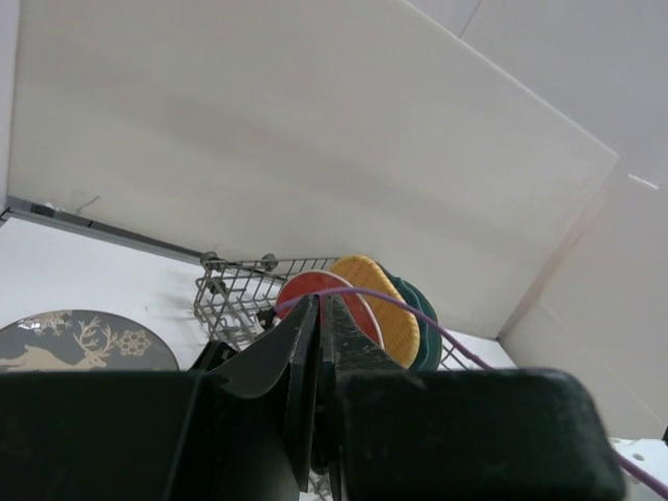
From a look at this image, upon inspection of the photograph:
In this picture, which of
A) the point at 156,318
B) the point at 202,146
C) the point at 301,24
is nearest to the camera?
the point at 156,318

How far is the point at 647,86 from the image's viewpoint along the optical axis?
34.20 inches

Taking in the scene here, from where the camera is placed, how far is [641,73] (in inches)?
33.50

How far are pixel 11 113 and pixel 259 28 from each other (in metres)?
0.40

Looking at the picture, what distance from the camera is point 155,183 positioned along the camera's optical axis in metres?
0.72

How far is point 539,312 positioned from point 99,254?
1011mm

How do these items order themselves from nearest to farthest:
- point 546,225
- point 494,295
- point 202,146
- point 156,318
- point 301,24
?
1. point 156,318
2. point 301,24
3. point 202,146
4. point 546,225
5. point 494,295

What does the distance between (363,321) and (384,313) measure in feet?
0.32

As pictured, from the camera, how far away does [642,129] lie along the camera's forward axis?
0.92 m

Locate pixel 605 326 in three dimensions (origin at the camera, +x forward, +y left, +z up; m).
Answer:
(0.896, -0.603, -0.169)

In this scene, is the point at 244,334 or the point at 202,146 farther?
the point at 202,146

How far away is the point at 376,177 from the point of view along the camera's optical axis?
81.5 centimetres

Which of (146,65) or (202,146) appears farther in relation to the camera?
(202,146)

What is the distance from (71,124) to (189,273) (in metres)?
0.30

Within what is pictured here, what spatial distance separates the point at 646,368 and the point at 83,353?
986 mm

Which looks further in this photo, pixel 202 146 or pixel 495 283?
pixel 495 283

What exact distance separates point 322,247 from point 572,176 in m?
0.59

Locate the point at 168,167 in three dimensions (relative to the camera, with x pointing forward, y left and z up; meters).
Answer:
(0.712, 0.287, 0.144)

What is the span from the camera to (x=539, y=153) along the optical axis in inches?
34.50

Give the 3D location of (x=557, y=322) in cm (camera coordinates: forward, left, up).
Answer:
(100.3, -55.3, -17.8)

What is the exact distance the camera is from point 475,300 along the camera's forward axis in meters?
1.05

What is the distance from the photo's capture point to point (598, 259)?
94.9 cm

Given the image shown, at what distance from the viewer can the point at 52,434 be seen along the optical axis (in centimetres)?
3.1
